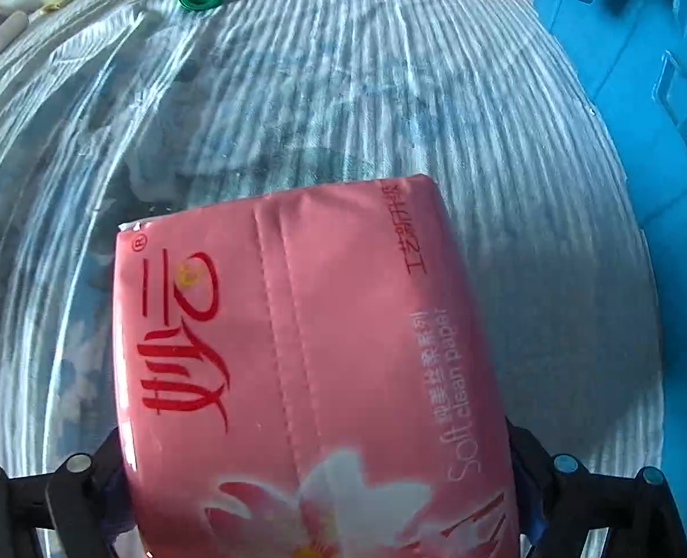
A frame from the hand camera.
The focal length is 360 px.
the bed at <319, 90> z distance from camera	7 inches
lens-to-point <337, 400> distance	3 inches
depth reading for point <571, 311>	5 inches
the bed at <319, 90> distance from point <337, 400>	7 inches
